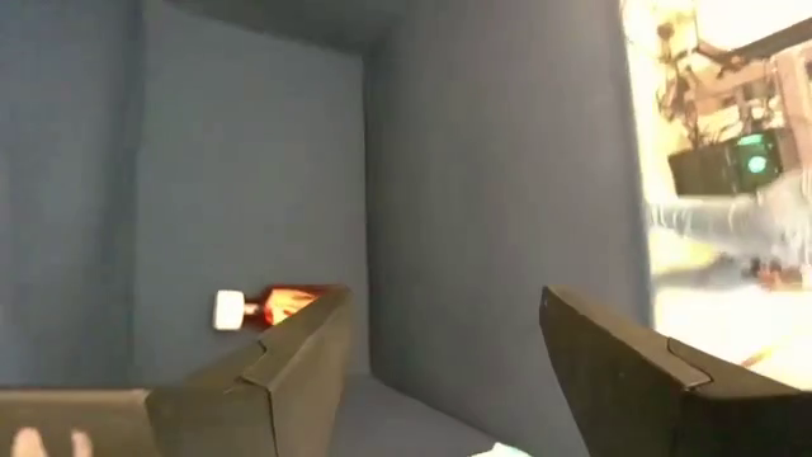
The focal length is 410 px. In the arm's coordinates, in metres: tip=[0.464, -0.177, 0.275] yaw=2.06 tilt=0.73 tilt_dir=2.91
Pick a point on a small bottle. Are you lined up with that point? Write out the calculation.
Small bottle: at (264, 305)
Going straight down, the gripper lands at: (253, 298)
Offset right in the picture ≈ 0.008 m
Offset up in the picture ≈ -0.006 m
Picture right, in the arm's axes = (cos(yaw), sin(yaw)) = (cos(2.06), sin(2.06)) = (-0.470, 0.883)
Picture up, in the arm's axes = (-sin(yaw), cos(yaw)) = (-0.883, -0.470)
Move = offset right * picture right + offset up * picture up = 0.008 * (-0.470, 0.883) + (-0.006) * (-0.883, -0.470) = (0.002, 0.010) m
Target = tip + move = (0.464, -0.177) + (0.002, 0.010) = (0.466, -0.167) m
Length of the move = sqrt(0.002^2 + 0.010^2) = 0.010 m
Lined up (within 0.02 m)? 0.010 < 0.02, so yes
